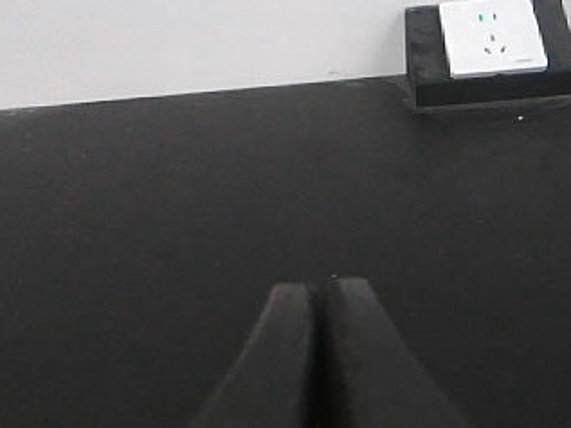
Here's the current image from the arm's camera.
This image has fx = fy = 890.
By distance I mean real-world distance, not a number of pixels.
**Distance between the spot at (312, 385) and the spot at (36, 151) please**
Just about 71.0cm.

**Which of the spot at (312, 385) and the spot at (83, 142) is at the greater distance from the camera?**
My answer is the spot at (83, 142).

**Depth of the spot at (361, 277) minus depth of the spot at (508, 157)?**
Just about -12.0cm.

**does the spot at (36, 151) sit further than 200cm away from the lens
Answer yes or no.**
no

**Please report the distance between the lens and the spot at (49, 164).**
Around 74.4cm.

